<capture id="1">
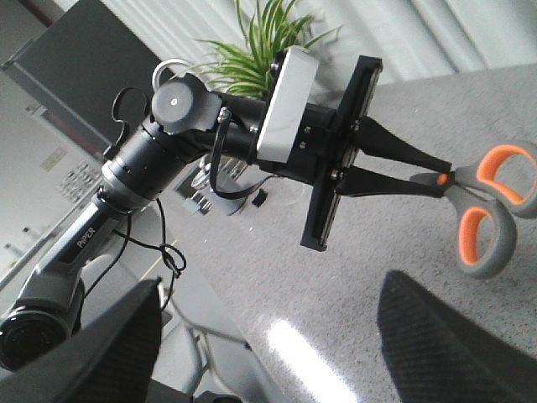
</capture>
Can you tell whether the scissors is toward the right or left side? right
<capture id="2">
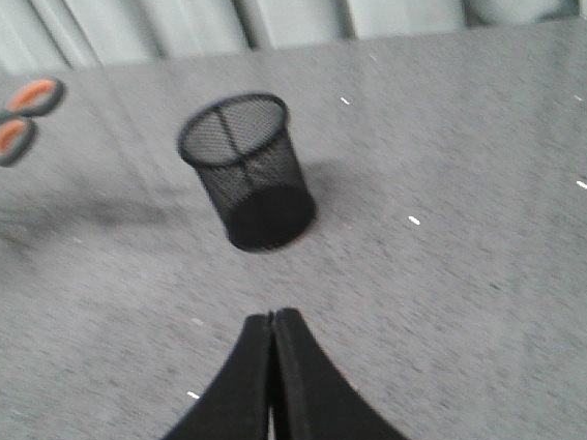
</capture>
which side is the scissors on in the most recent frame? left
